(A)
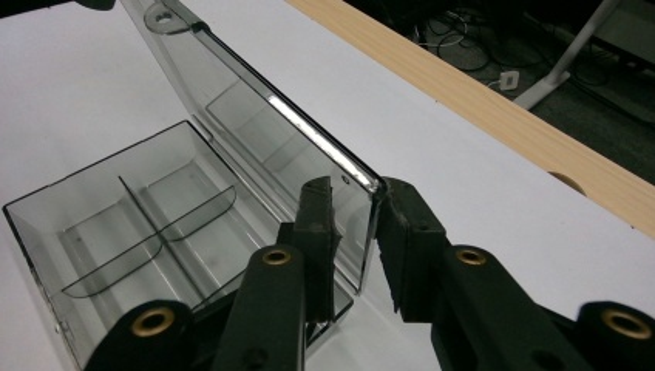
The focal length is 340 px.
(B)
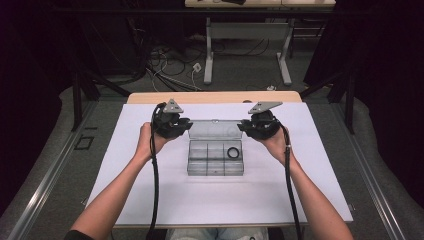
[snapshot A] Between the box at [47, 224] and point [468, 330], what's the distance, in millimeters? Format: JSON {"value_mm": 277}
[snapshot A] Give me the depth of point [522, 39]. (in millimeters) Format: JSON {"value_mm": 1599}
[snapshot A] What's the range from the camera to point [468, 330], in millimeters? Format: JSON {"value_mm": 57}
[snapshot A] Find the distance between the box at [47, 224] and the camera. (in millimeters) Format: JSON {"value_mm": 230}
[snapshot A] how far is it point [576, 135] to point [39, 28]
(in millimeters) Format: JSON {"value_mm": 1561}
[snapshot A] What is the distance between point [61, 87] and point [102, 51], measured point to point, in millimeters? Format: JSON {"value_mm": 63}
